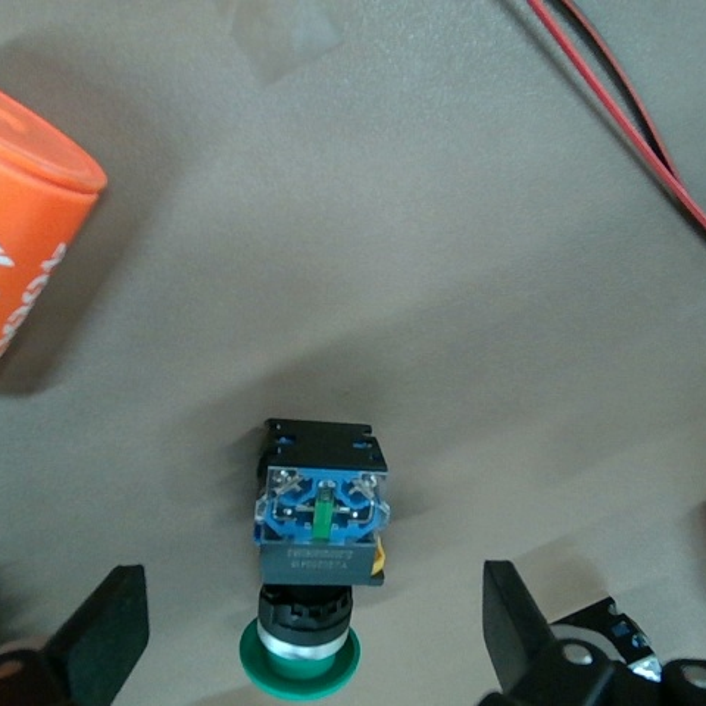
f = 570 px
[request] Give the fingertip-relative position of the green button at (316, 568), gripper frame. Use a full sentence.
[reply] The end effector reaches the green button at (316, 568) with its fingertips after moving 0.0 centimeters to the left, 0.4 centimeters up and 0.3 centimeters back.
